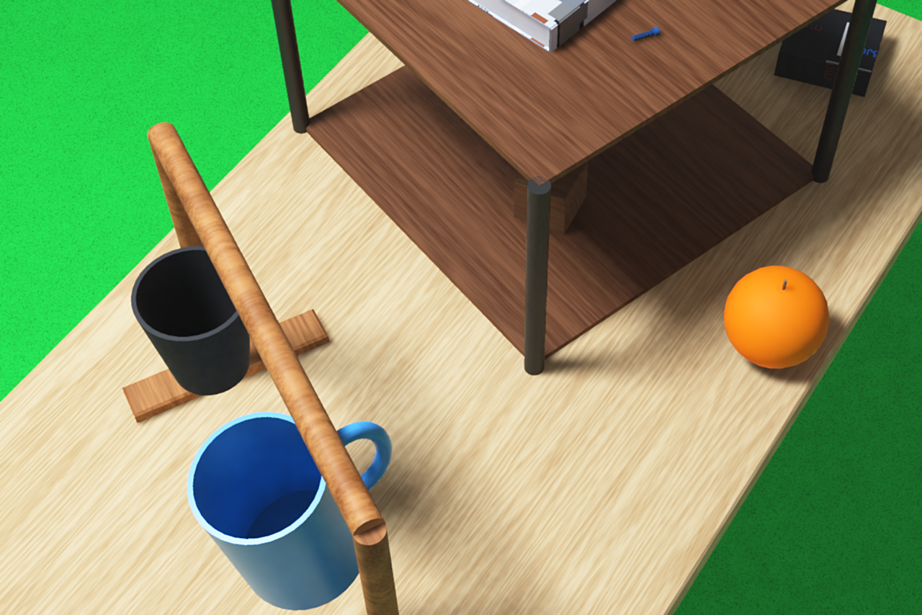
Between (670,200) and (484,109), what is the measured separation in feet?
0.907

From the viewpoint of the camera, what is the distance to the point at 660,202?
3.980ft

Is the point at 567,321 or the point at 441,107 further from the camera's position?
the point at 441,107

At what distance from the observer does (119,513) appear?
1.061 metres

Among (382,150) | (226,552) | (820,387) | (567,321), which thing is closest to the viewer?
(226,552)

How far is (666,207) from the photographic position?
47.65 inches

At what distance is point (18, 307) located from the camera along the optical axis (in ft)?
6.422

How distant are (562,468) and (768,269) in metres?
0.216

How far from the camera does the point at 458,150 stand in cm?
125.3

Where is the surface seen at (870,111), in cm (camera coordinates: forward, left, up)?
(127.5, -35.9, 17.2)

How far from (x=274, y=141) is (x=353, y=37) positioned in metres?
1.010

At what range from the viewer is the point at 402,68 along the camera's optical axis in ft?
4.306

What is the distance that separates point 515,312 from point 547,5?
25.4 cm

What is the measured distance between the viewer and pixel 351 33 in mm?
2251

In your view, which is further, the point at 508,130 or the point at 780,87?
the point at 780,87

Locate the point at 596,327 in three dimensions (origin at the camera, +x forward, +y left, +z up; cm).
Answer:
(114.8, -10.7, -1.6)

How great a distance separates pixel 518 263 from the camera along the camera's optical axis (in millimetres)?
1179
